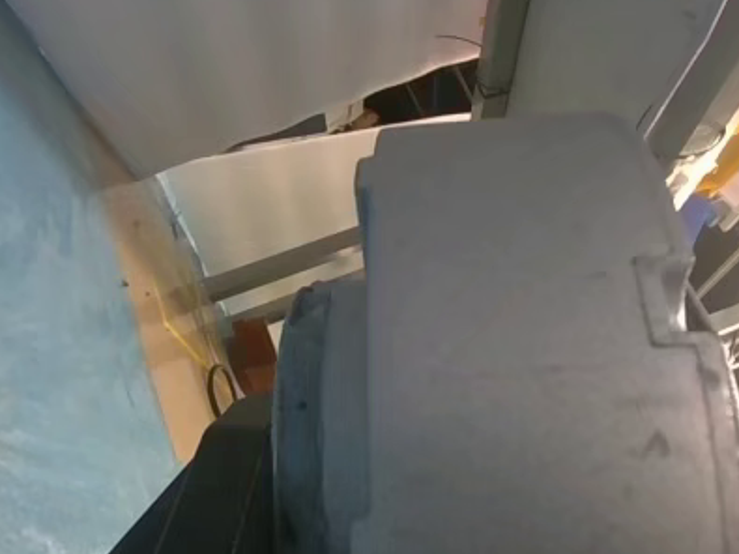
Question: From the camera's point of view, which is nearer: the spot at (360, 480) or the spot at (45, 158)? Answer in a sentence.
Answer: In the depth comparison of the spot at (360, 480) and the spot at (45, 158), the closer one is the spot at (360, 480).

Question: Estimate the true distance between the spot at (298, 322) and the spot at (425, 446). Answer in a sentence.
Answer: The distance separating the spot at (298, 322) and the spot at (425, 446) is roughly 23 mm.

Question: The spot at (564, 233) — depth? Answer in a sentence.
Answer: Relative to the camera, the spot at (564, 233) sits at a depth of 68 mm.

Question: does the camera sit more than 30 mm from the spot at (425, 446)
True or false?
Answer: true

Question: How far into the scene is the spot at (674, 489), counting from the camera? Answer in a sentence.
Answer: The spot at (674, 489) has a depth from the camera of 58 mm.

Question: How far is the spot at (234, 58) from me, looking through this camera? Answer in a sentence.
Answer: Relative to the camera, the spot at (234, 58) sits at a depth of 818 mm.

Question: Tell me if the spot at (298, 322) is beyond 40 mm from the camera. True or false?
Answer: true

